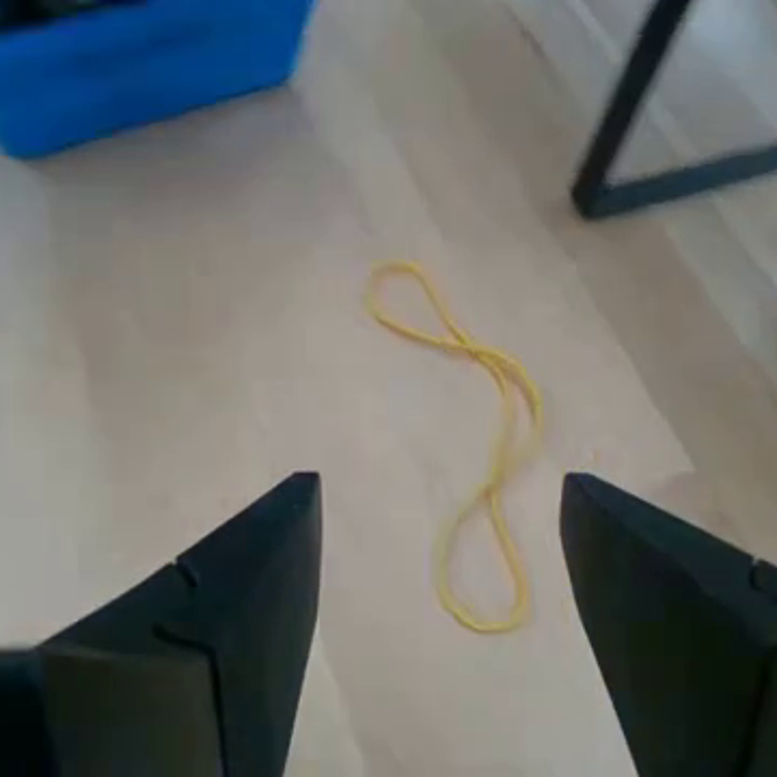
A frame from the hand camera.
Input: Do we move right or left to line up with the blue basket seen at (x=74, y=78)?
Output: left
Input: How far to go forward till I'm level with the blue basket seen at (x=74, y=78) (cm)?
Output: About 17.9cm along the axis.
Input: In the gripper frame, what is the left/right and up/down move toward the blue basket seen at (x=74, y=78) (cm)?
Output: Move 12.4cm left and 7.1cm up.
